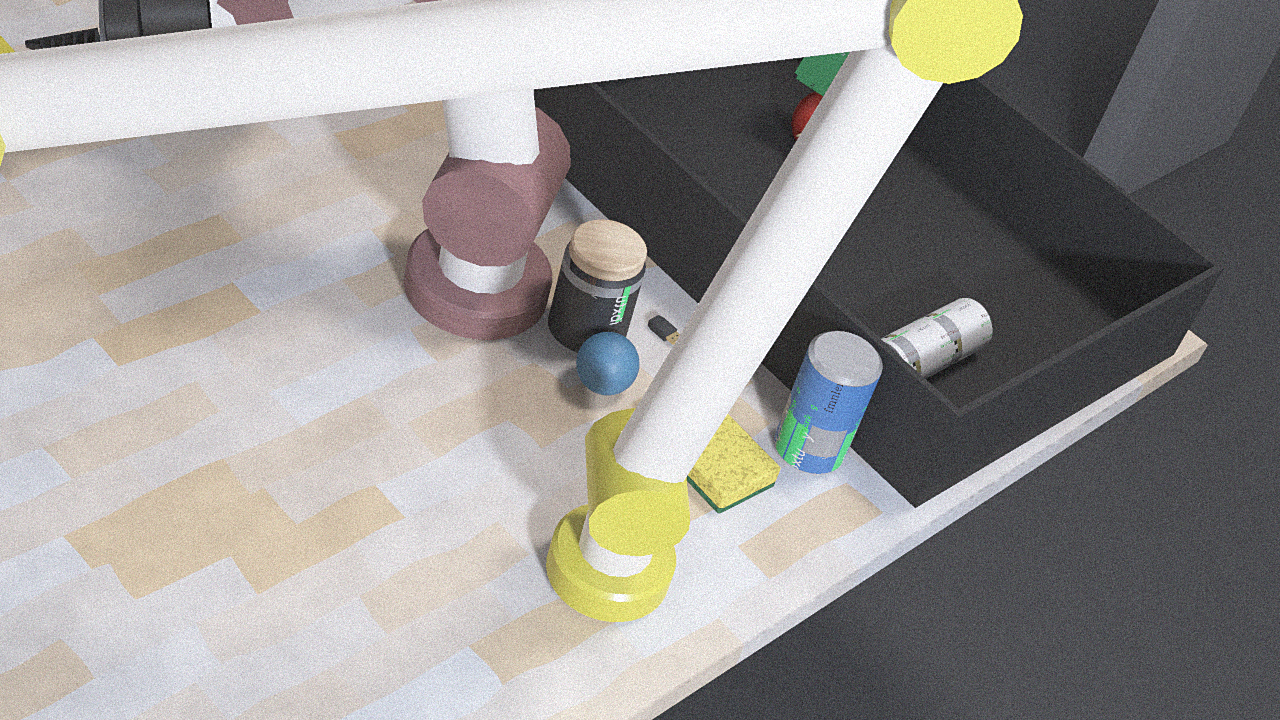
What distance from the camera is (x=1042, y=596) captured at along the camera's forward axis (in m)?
2.49

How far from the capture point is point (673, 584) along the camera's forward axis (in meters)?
1.54

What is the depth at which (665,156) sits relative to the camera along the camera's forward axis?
5.742 feet

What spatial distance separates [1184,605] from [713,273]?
110.9 cm

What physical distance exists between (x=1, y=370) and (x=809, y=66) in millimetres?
857

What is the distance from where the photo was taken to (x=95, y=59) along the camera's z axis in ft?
3.73

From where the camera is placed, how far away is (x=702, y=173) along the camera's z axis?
1931 millimetres

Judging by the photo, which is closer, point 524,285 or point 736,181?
point 524,285

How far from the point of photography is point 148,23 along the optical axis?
5.434ft

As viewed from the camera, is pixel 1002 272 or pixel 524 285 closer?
pixel 524 285

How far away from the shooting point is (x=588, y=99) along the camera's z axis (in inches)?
71.19

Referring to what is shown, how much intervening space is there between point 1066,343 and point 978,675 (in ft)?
2.17

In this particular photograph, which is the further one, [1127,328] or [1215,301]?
[1215,301]

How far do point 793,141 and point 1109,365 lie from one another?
0.44m

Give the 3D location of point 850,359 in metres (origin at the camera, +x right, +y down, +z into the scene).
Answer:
(0.180, 0.000, 1.596)

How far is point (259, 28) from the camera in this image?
1141 mm

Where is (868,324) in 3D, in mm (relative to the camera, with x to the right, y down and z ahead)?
(223, -35, 1818)
